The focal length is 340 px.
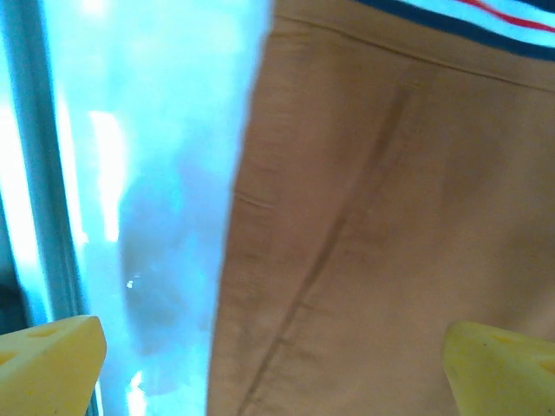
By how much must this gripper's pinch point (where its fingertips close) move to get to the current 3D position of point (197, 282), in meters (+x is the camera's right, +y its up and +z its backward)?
(-0.031, 0.005, -0.044)

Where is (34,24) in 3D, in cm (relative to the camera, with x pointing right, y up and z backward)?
(-7.7, 6.1, -11.0)

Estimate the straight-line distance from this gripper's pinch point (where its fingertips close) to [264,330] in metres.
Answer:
0.056

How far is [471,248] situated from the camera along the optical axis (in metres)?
0.147

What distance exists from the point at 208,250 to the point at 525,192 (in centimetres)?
13.5

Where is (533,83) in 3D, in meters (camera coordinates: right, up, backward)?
(0.102, 0.050, -0.132)

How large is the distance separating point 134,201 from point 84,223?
0.021m

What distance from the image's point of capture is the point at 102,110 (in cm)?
11.9

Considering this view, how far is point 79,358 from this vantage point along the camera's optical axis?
8.4 centimetres

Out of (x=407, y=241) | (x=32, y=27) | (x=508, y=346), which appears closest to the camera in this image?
(x=508, y=346)

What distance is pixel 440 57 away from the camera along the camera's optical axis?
0.127m

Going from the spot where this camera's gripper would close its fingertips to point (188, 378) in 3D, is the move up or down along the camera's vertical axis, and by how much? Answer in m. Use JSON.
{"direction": "down", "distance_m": 0.039}

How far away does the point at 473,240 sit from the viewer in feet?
0.480

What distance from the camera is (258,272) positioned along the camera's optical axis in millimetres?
140

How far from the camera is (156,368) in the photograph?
14.4 cm

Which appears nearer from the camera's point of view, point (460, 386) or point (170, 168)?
point (460, 386)

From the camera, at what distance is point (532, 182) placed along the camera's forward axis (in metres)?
0.142

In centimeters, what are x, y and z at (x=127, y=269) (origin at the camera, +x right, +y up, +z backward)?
(-5.7, -2.3, -13.4)

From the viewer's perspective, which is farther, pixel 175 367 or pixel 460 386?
pixel 175 367

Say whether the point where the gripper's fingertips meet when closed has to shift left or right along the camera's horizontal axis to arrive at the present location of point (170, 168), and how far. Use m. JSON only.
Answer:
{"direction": "left", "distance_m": 0.038}

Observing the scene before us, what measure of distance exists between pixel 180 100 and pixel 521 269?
0.163 metres

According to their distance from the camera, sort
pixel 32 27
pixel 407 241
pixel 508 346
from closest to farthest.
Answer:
pixel 508 346
pixel 32 27
pixel 407 241

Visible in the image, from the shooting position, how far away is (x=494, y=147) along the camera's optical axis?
0.137 metres

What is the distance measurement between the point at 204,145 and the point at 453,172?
0.329 feet

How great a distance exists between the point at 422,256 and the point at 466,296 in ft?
0.104

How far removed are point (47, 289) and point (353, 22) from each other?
0.152 metres

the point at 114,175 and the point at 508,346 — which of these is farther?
the point at 114,175
